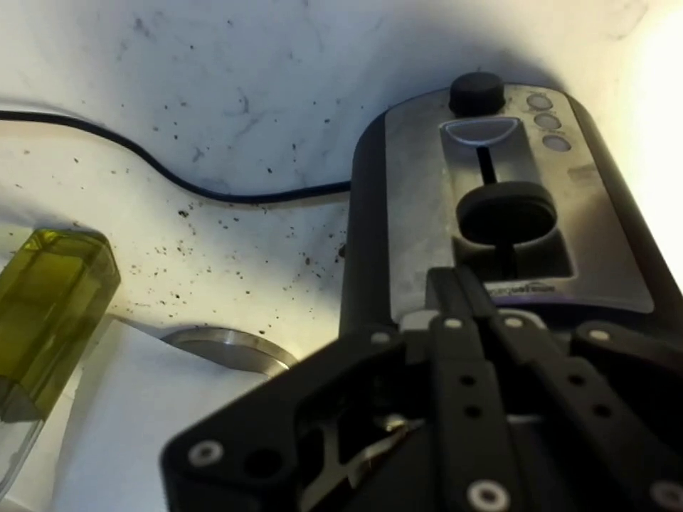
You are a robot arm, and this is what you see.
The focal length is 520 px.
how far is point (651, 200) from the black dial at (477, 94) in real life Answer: 17.7 cm
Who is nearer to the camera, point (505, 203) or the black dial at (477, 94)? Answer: point (505, 203)
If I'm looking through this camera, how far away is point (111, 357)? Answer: 46.1 cm
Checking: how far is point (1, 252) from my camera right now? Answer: 43.7 cm
